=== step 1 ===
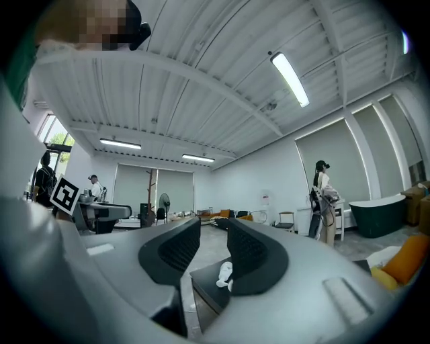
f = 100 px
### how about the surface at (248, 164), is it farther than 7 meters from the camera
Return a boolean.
false

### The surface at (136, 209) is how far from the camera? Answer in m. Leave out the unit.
3.36

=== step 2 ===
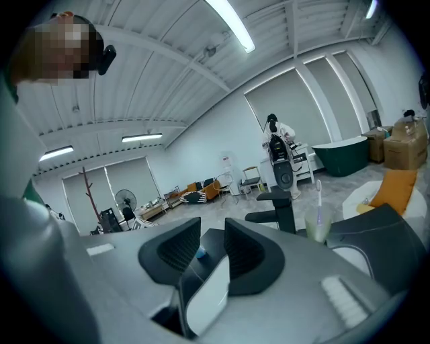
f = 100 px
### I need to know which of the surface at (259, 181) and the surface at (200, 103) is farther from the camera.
surface at (200, 103)

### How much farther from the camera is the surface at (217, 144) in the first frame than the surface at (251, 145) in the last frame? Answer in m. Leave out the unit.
0.71

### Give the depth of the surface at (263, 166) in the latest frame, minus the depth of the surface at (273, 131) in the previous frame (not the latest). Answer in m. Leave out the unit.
-0.67

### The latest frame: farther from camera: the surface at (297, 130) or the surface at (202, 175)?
surface at (202, 175)

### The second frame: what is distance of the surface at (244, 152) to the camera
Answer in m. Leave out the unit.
2.75

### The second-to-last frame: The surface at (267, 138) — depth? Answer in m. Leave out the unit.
2.91

